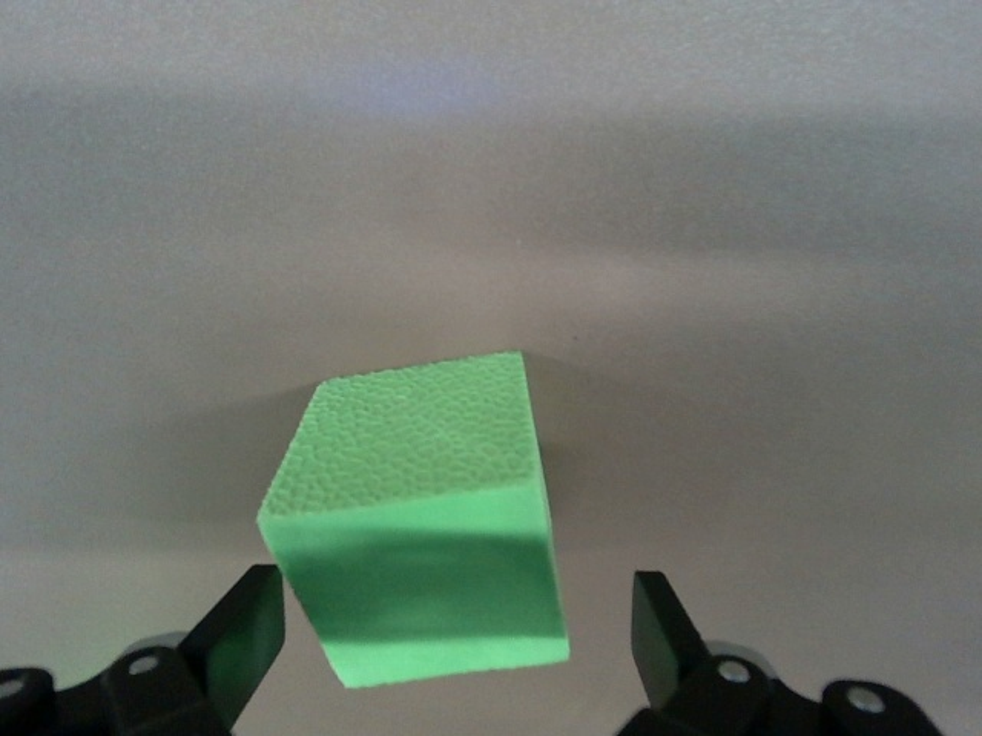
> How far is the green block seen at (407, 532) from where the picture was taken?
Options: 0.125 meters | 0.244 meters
0.125 meters
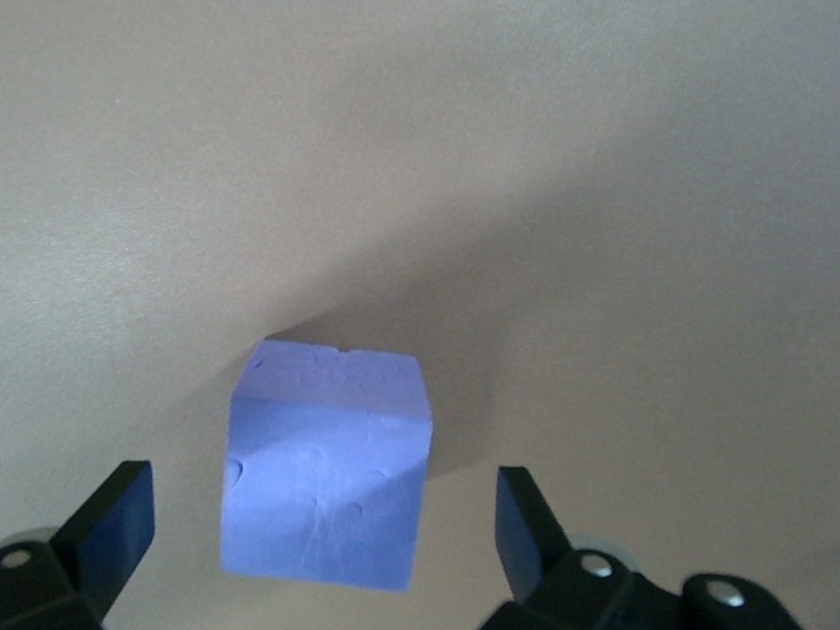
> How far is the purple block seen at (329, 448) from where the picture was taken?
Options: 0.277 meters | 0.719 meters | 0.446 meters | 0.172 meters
0.172 meters
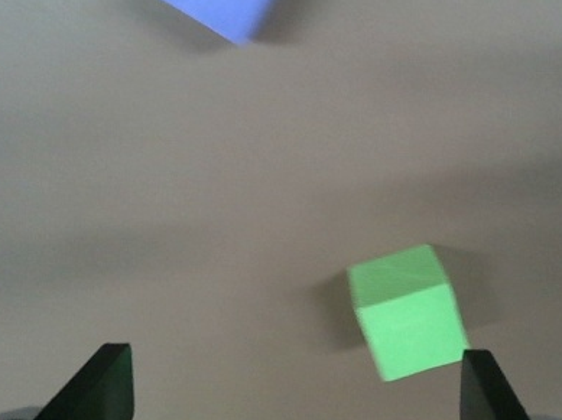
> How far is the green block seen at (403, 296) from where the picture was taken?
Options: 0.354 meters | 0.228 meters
0.354 meters
